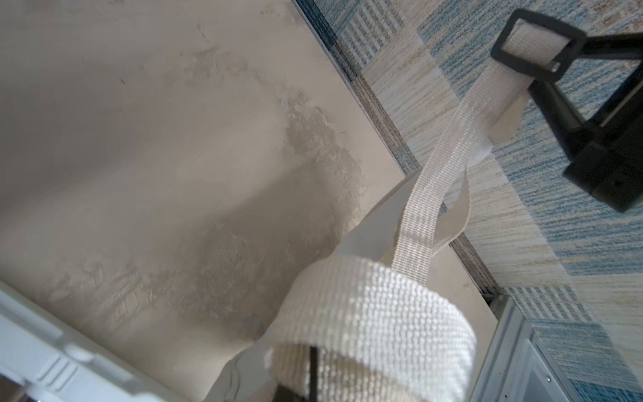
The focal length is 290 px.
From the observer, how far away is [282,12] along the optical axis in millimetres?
412

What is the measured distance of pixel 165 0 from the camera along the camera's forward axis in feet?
1.054

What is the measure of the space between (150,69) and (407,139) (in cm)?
39.3

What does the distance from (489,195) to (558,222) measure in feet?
0.297

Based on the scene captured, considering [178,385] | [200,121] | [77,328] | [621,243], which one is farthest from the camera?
[621,243]

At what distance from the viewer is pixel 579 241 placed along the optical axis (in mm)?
404

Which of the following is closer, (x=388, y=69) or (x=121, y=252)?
(x=121, y=252)

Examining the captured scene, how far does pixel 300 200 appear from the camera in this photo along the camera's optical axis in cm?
34.7

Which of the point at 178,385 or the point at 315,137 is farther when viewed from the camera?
the point at 315,137

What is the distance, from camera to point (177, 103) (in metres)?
0.299

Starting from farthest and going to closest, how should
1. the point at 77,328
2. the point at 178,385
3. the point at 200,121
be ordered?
the point at 200,121 → the point at 178,385 → the point at 77,328

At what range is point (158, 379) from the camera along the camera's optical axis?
23.3cm

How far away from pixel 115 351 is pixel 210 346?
7.2 centimetres

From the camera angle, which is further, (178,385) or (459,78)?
(459,78)

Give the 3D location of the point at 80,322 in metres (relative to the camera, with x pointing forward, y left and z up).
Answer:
(0.217, 0.184, -0.087)

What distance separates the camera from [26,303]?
0.605ft

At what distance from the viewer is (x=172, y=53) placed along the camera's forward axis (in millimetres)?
309

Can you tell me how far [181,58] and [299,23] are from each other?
0.192 meters

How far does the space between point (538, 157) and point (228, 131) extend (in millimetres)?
398

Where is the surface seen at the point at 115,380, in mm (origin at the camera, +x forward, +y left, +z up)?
(189, 137, -111)

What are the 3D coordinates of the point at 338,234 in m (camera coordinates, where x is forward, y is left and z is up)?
(0.362, -0.020, -0.039)

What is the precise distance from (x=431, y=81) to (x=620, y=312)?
0.406 meters

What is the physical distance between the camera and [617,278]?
397 mm
